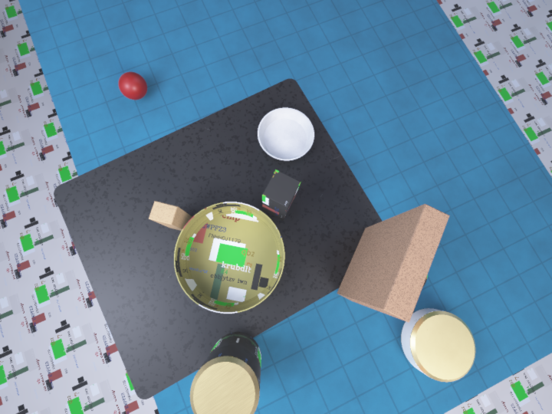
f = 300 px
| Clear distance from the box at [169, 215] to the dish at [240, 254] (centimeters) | 0.5 centimetres |
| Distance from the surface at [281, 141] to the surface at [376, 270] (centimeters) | 24.2 centimetres |
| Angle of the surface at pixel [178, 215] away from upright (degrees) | 1° |
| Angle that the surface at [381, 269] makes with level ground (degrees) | 90° |
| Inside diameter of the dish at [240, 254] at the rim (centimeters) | 13.7 centimetres |
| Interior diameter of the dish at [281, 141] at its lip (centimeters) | 8.1 centimetres |
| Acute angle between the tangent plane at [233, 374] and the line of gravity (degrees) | 90° |
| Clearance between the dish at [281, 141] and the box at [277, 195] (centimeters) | 4.1 centimetres |
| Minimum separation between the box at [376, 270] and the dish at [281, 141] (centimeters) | 14.0 centimetres |
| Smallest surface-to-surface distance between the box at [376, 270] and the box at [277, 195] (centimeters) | 11.3 centimetres |
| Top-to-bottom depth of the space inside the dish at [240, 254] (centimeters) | 4.4 centimetres |
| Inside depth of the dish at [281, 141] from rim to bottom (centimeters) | 1.6 centimetres |
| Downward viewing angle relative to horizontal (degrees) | 78° |
